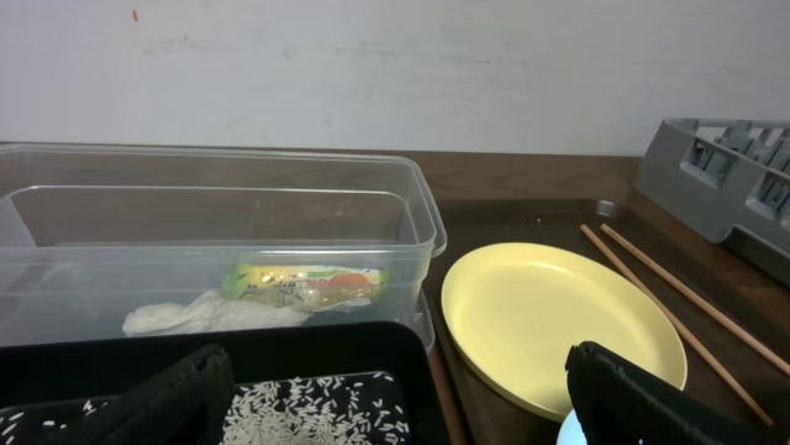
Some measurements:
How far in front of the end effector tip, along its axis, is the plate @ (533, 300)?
Approx. 8.4 inches

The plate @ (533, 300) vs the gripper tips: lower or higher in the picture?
Higher

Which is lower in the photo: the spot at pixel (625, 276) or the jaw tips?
The jaw tips

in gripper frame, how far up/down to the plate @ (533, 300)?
5.6 inches down

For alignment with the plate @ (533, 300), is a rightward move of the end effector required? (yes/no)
Yes

